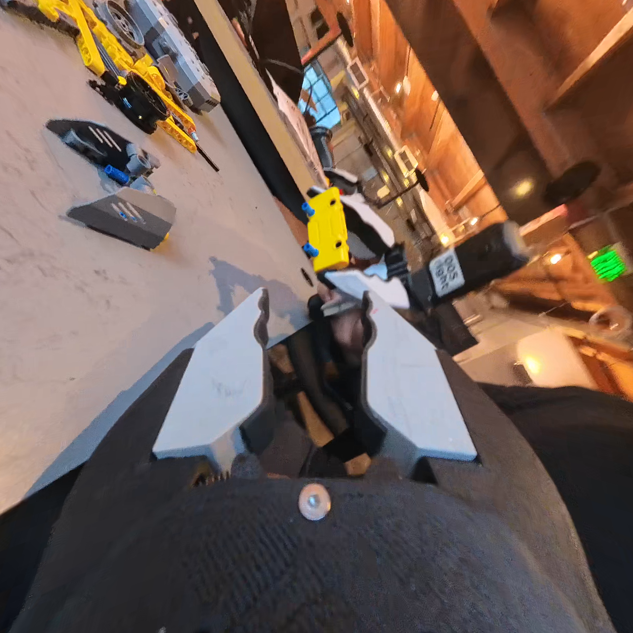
From the camera, how far is the spot at column 333, row 449? Give it in cm. Digits only.
41.9
Please give distance of the spot at column 626, row 48 from the spot at column 528, row 351. Give it in cm. Digits only.
366.0
How far does the spot at column 528, row 351 lie from the point of view of this shot? Give it in cm. Digits only.
437.3
Depth estimate for the spot at column 197, row 357, please. Give it in cm. Digits only.
8.8
Please determine whether the spot at column 340, row 355 is closer to the camera than the spot at column 240, row 275.
nope
Need the farther of the spot at column 202, row 136 and the spot at column 626, row 48 from the camera.
spot at column 626, row 48
Can you estimate how far the spot at column 333, row 449 is from the spot at column 340, row 355? Give it in cm. Digits only.
18.4
